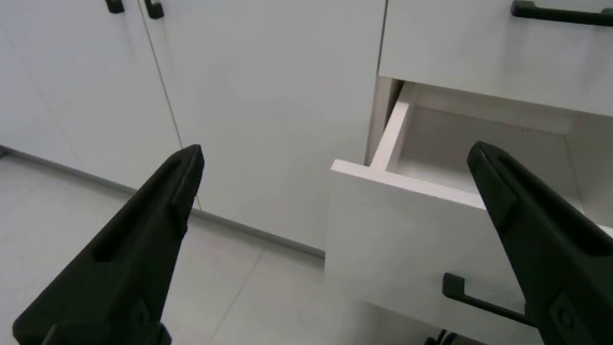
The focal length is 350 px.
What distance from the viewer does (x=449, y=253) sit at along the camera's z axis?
0.379 meters

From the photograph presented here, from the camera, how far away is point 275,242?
0.889 meters

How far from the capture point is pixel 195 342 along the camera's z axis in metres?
0.739

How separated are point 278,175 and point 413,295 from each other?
0.333 m

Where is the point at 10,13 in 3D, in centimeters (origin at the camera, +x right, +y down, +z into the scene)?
(-56.8, -30.4, 68.8)

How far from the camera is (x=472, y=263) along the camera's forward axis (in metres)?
0.374

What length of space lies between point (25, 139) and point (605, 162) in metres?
1.278

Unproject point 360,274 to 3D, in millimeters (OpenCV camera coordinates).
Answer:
(72, 136, 464)

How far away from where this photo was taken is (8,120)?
934 mm

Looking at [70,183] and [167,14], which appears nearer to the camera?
[167,14]

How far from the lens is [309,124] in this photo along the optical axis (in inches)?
22.76

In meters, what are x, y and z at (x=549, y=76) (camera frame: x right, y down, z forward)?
(0.286, -0.113, 0.407)

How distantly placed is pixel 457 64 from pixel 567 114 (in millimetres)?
328

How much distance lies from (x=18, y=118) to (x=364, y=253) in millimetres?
962

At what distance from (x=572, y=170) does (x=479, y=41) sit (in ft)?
1.095

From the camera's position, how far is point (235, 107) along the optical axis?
0.614m

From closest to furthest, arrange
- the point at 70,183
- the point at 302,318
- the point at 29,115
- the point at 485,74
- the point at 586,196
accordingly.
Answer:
the point at 485,74 → the point at 586,196 → the point at 302,318 → the point at 29,115 → the point at 70,183

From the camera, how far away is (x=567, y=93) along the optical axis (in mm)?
411

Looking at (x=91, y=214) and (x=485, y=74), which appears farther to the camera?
(x=91, y=214)

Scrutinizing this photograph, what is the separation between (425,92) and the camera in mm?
689

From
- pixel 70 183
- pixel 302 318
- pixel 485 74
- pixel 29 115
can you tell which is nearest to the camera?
pixel 485 74

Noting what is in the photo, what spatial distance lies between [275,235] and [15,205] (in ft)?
2.434

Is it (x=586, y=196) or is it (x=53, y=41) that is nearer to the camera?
(x=586, y=196)
